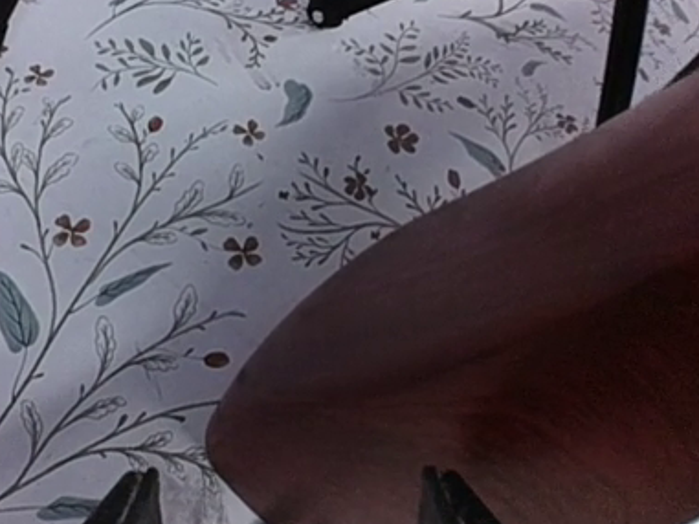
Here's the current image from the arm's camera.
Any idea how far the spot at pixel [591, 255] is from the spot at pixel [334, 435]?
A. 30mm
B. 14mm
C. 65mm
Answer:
C
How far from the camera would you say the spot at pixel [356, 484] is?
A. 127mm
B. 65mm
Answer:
A
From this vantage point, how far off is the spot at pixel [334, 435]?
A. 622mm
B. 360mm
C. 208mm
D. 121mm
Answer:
D
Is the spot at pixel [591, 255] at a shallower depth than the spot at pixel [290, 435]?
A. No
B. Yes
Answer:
B
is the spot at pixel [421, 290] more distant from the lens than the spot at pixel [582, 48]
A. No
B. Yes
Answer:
A
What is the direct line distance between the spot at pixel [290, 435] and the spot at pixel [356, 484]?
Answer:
18mm
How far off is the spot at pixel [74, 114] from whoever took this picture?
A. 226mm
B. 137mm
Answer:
A
